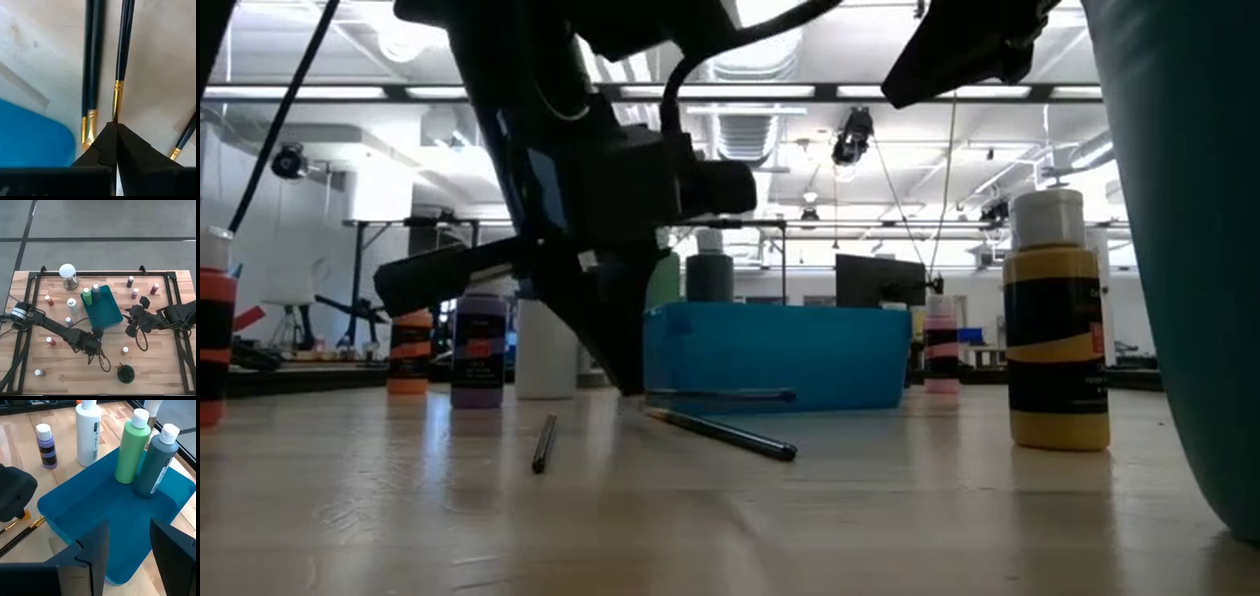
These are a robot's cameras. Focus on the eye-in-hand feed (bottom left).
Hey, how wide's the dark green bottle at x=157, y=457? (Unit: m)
approx. 0.047m
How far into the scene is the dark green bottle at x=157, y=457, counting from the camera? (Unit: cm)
approx. 30.8cm
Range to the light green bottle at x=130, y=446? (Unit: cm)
approx. 33.3cm
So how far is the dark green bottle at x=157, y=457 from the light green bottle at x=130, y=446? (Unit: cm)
approx. 5.7cm
